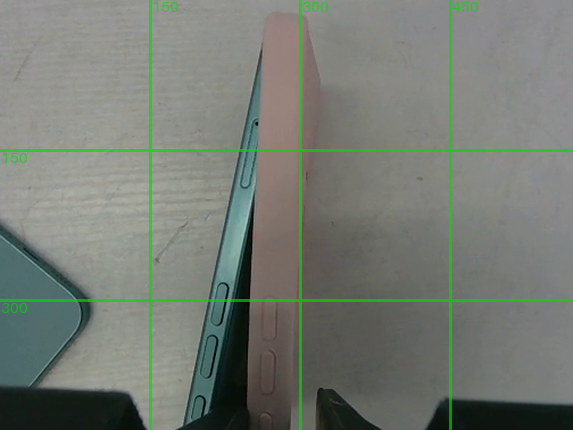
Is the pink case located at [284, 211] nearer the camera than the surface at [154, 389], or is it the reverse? the pink case located at [284, 211]
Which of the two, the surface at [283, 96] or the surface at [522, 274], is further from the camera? the surface at [522, 274]
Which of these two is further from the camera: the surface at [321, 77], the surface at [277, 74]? the surface at [321, 77]
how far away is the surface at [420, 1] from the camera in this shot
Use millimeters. 195 mm
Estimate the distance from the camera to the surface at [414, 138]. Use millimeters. 190 mm
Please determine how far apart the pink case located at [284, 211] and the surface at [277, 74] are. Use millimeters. 35 mm
